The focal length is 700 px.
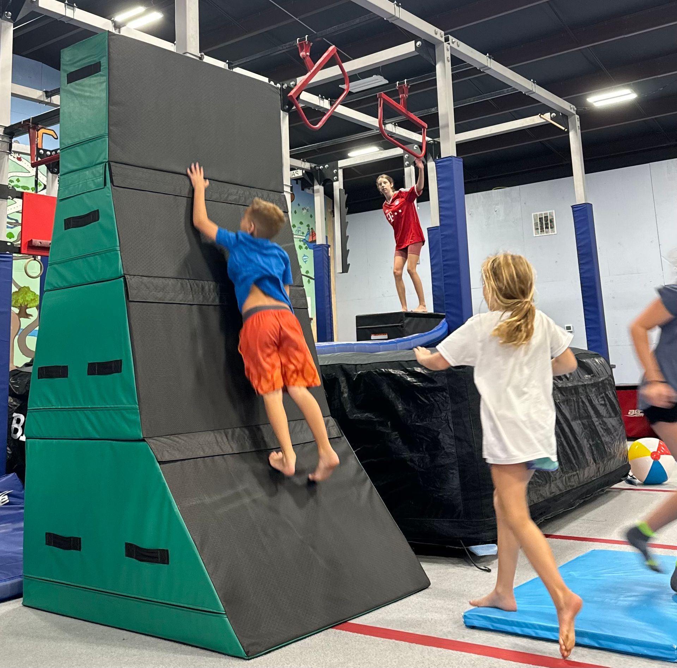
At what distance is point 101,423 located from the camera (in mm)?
2568

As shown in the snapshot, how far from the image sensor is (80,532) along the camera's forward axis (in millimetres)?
2605

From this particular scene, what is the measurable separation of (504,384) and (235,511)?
1026mm

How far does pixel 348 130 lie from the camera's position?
37.6 ft

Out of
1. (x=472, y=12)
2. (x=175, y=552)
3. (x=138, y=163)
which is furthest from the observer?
(x=472, y=12)

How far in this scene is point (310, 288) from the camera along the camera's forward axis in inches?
501

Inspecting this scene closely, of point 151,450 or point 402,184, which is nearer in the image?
point 151,450

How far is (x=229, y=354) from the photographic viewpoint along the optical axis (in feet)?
9.25

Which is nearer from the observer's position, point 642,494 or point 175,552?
point 175,552

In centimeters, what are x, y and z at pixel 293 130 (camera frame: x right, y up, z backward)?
(-70, 315, -1080)

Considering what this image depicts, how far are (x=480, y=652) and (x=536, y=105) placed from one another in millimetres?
9545

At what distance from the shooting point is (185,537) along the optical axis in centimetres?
226

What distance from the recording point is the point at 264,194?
319 cm

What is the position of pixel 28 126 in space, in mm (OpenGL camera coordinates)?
(-2559, 1717, -5754)

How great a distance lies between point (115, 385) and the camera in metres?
2.53

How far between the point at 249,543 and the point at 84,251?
4.22 ft

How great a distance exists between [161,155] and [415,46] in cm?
363

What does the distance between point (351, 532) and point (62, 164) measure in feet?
6.21

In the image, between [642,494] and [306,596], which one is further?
[642,494]

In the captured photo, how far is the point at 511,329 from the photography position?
224 centimetres

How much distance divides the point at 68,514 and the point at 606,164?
11.1m

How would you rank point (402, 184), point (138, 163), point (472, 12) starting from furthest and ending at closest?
point (402, 184), point (472, 12), point (138, 163)

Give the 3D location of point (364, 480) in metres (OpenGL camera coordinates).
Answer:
(0.11, -0.63, -2.96)
